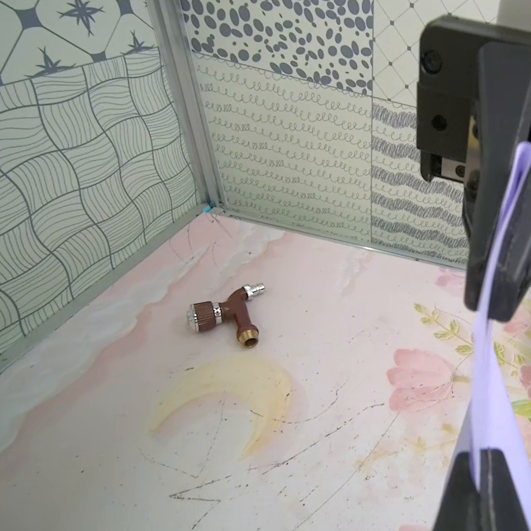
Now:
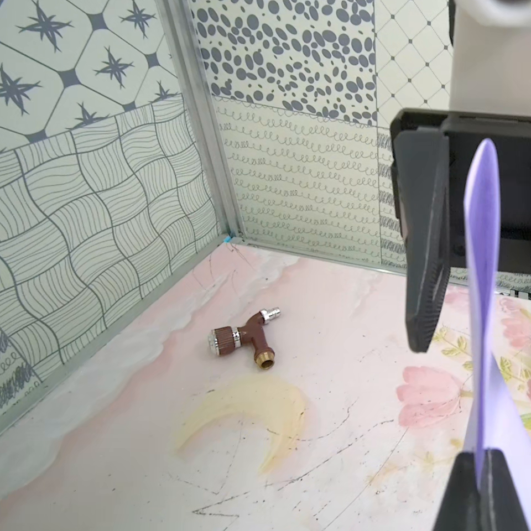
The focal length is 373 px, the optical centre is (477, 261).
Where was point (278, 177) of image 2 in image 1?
[263, 145]
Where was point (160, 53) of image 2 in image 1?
[134, 0]
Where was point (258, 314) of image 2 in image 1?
[241, 289]
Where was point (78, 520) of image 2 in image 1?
[42, 503]
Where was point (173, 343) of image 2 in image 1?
[148, 317]
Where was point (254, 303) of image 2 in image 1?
[236, 278]
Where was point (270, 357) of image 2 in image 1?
[253, 335]
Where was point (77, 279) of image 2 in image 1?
[39, 244]
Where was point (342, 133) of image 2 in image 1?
[334, 102]
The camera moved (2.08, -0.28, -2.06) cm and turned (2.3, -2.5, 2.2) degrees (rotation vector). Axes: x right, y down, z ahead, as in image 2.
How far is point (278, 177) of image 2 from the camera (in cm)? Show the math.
Same point in image 1: (263, 145)
Lens distortion: small, but non-square pixels can throw off triangulation
Depth ≈ 78.0 cm
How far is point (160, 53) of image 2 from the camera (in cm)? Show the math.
Same point in image 1: (134, 0)
Lens distortion: small, but non-square pixels can throw off triangulation
Depth ≈ 62.4 cm
